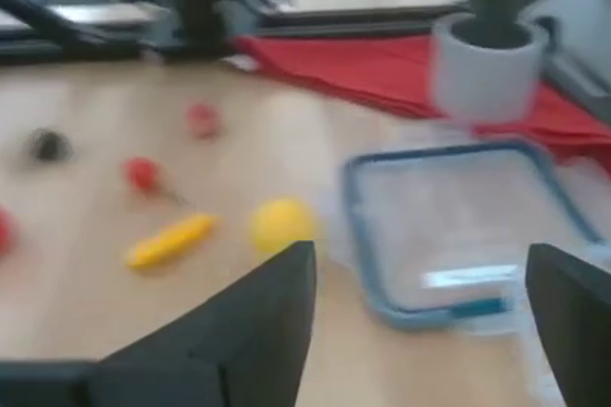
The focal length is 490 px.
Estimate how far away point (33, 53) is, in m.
0.54
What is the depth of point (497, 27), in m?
0.44
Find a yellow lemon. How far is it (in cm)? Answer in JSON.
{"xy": [281, 223], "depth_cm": 30.4}
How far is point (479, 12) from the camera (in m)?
0.43
